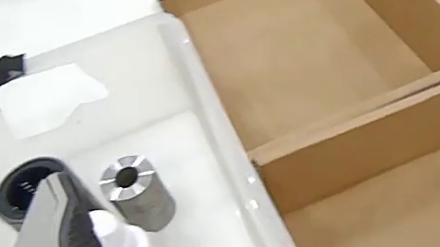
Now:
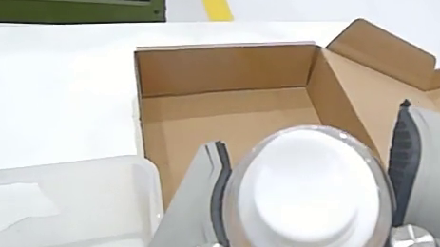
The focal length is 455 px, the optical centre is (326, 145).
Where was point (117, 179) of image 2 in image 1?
[148, 45]
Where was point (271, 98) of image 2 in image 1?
out of view
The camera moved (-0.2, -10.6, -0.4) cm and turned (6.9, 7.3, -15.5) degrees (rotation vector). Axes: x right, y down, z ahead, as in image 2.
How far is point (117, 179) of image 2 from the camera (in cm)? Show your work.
In image 1: (148, 45)
Lens distortion: small
With the camera's turn undone = (148, 45) rotated by (-6.9, -7.3, 15.5) degrees = (111, 44)
Disparity in y = 44 - 179 = -135 px
Pixels from centre = 44 - 145 = -101 px
Depth = (focal length * move down - pixels from centre * move ahead) / disparity = (455 * (-10.6) - (-101) * (-0.4)) / (-135) = (-4823 - 40.4) / (-135) = -4863.4 / (-135) = 36.0 cm
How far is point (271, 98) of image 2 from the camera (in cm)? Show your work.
In image 1: out of view, so can't triangulate
Depth: about 56.9 cm
